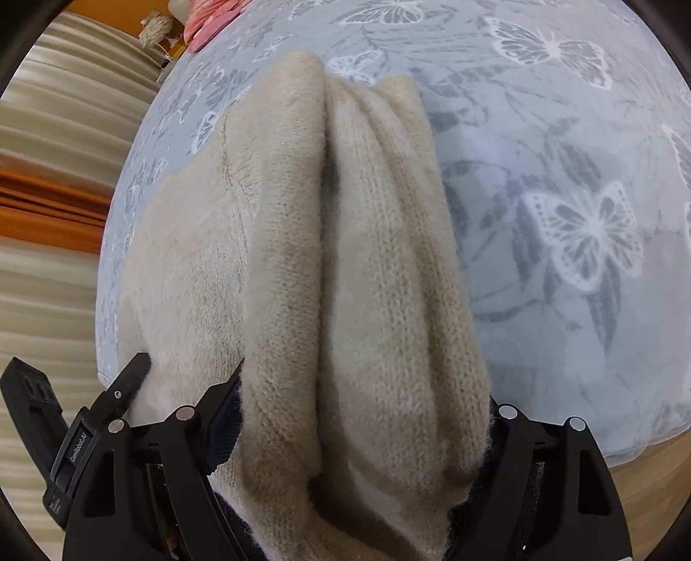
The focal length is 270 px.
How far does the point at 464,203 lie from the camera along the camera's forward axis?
0.119 meters

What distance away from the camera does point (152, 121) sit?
531mm

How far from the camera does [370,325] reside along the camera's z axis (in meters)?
0.078

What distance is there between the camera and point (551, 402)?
8.6 cm

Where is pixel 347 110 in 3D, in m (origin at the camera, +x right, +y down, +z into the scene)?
(0.001, -0.079, 0.099)

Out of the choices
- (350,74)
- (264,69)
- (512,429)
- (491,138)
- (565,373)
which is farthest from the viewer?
(264,69)

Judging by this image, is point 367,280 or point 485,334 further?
point 485,334

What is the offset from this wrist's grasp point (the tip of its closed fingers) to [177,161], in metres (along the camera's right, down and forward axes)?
(-0.246, -0.225, 0.173)

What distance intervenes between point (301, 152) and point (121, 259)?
0.496 meters

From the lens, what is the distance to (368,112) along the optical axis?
104 millimetres

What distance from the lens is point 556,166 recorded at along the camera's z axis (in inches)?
3.74

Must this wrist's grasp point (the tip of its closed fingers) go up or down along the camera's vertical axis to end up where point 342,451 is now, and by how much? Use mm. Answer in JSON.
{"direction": "down", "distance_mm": 20}

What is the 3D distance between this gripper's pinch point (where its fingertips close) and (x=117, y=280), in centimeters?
50.4

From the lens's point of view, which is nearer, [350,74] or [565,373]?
[565,373]

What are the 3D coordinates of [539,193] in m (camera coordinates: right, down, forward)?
(0.095, -0.048, 0.100)

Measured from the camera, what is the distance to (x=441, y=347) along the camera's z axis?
0.247ft

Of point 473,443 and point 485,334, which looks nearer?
point 473,443

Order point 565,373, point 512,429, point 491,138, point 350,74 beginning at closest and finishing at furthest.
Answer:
point 512,429
point 565,373
point 491,138
point 350,74

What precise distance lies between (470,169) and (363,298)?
0.314ft

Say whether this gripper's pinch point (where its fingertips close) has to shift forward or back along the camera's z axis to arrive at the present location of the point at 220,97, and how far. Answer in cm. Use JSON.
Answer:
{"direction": "forward", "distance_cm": 15.3}

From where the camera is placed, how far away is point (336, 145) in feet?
0.316

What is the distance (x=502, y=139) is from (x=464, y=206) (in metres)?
0.049

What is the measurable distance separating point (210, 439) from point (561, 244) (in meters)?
0.158

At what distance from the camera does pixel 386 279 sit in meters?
0.078

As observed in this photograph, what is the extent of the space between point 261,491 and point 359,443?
39 millimetres

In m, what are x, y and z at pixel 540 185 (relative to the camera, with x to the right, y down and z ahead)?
(0.096, -0.052, 0.100)

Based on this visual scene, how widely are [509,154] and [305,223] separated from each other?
0.112 metres
